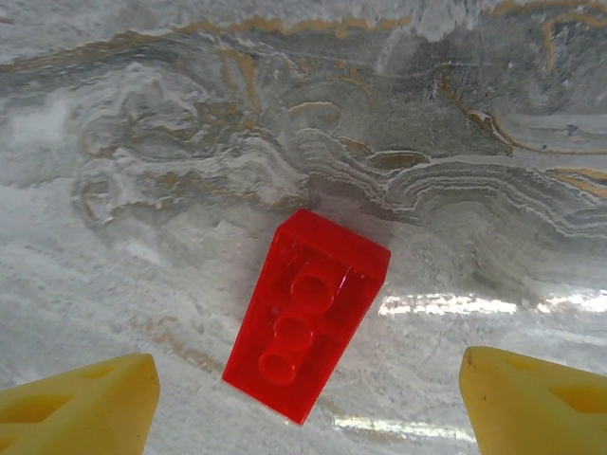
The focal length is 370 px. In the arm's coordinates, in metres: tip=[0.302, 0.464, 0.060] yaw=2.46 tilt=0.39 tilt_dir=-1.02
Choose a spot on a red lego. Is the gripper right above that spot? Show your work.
Red lego: at (323, 274)
Where the gripper would land: (329, 331)
Gap right in the image ≈ -0.002 m
Gap up in the image ≈ 0.019 m
Image right, in the arm's axes = (cos(yaw), sin(yaw)) = (cos(2.46), sin(2.46)) = (-0.777, 0.630)
Image up, in the arm's axes = (-sin(yaw), cos(yaw)) = (-0.630, -0.777)
Move = gap right × image right + gap up × image up = -0.002 × (-0.777, 0.630) + 0.019 × (-0.630, -0.777) = (-0.010, -0.016) m
Goal = tip + move = (0.302, 0.464) + (-0.010, -0.016) = (0.292, 0.448) m
Length of the move = √((-0.010)² + (-0.016)²) = 0.019 m
Lined up (within 0.02 m)? 0.019 < 0.02, so yes
